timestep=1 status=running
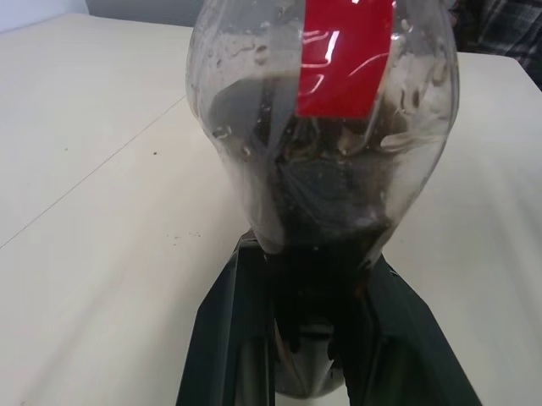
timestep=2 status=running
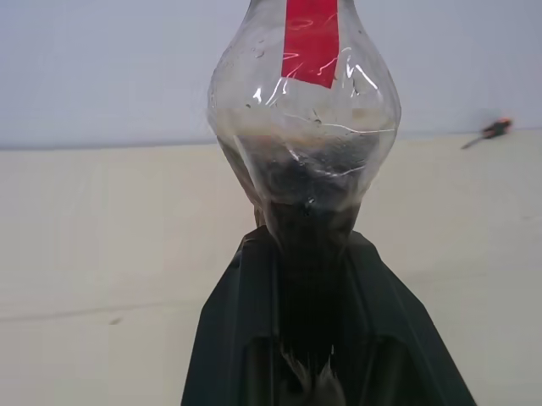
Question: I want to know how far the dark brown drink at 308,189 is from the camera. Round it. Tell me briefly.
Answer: Its depth is about 6 cm.

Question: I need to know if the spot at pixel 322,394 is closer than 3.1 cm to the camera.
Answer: No

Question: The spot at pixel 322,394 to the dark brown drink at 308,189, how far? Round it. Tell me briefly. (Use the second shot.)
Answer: I get 5 cm.

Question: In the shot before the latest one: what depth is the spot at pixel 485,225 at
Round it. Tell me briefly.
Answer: It's roughly 22 cm from the lens.

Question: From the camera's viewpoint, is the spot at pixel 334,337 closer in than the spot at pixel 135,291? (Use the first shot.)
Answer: Yes

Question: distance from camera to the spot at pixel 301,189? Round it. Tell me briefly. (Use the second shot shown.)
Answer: Roughly 6 cm from the viewpoint.

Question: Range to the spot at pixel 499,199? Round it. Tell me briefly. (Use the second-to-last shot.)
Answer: Around 24 cm.

